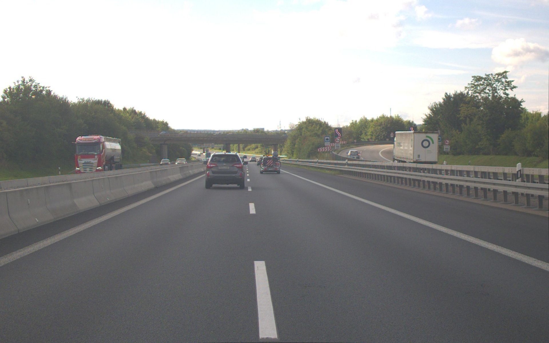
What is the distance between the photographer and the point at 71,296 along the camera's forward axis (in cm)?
1050

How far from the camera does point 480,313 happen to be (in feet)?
30.9

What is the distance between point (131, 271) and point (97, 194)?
15836 millimetres

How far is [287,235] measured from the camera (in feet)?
62.3

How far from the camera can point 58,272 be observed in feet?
42.4

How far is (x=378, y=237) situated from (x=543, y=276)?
238 inches

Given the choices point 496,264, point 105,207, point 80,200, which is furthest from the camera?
point 105,207

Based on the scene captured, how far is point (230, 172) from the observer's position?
44229 millimetres

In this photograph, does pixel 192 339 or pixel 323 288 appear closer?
pixel 192 339

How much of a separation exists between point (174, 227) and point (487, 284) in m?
9.77

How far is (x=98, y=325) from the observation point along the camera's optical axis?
873cm

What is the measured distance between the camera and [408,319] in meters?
9.16

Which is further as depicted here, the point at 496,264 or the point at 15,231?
the point at 15,231

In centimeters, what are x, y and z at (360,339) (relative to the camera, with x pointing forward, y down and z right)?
(818, 142, 74)

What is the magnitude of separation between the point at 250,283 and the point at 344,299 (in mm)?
1637

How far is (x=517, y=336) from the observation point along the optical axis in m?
8.36

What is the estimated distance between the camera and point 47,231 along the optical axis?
63.1 feet

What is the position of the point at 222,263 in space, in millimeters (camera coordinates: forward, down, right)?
(13797, 1340, -713)

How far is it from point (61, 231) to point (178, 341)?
11.7m

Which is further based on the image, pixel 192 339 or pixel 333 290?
pixel 333 290

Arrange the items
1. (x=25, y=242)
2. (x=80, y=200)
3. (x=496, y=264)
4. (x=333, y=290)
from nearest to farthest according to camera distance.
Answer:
1. (x=333, y=290)
2. (x=496, y=264)
3. (x=25, y=242)
4. (x=80, y=200)

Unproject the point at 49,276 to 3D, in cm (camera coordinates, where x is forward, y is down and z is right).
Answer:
(1252, 138, -285)

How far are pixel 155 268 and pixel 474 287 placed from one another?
172 inches
